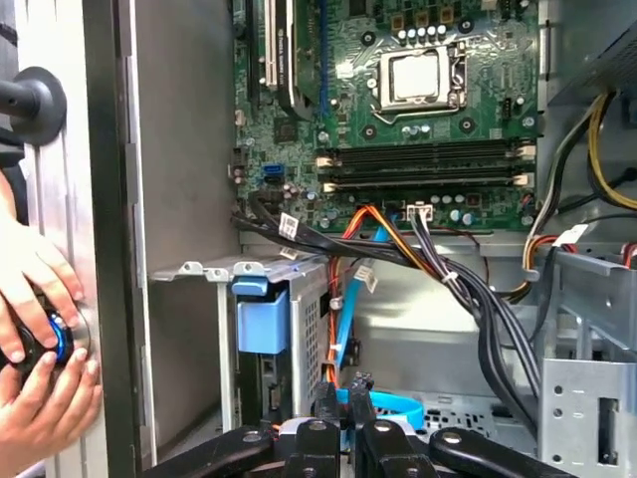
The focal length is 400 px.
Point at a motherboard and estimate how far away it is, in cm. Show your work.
Pixel: (396, 105)
Edges: (235, 116), (537, 116)
Size in pixels = 537 − 235 = 302 px
Real size ≈ 24.1 cm
Depth = focal length × real size ÷ size in pixels = 400 × 24.1 ÷ 302 = 31.9 cm
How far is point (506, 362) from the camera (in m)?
0.225
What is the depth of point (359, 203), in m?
0.320
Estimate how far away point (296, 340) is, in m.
0.210
